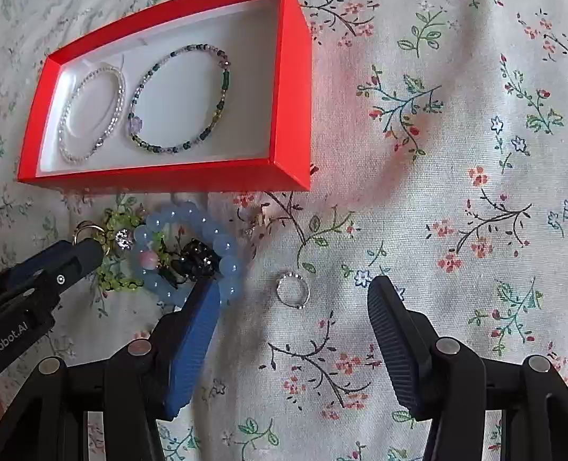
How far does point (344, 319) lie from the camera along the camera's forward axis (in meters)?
0.152

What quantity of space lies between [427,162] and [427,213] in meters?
0.025

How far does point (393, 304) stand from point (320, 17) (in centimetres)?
16.9

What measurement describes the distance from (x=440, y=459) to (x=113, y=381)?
7.3 centimetres

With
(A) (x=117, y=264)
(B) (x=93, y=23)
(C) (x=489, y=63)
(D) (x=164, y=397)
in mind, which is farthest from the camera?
(B) (x=93, y=23)

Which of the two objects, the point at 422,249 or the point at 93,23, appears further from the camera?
the point at 93,23

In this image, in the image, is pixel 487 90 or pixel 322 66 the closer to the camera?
pixel 487 90

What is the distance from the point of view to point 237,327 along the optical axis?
0.545 ft

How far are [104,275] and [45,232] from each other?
3.13 inches

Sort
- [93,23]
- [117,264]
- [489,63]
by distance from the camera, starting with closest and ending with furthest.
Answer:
[489,63] → [117,264] → [93,23]

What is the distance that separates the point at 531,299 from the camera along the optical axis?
13.2 cm

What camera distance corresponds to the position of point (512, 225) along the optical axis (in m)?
0.136

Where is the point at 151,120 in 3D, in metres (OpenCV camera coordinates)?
(-0.070, -0.056, 0.153)

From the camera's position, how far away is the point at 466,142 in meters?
0.141

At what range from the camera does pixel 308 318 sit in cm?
15.6

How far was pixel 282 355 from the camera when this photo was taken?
155mm

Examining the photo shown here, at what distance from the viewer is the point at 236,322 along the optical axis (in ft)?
0.548

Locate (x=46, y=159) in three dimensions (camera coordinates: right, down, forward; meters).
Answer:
(-0.162, -0.044, 0.175)

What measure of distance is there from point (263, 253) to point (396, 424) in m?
0.114

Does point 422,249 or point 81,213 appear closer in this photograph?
point 422,249

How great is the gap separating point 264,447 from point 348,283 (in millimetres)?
102

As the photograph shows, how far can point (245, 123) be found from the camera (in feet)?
0.432

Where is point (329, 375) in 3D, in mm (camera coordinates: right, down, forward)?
(21, 72, 149)
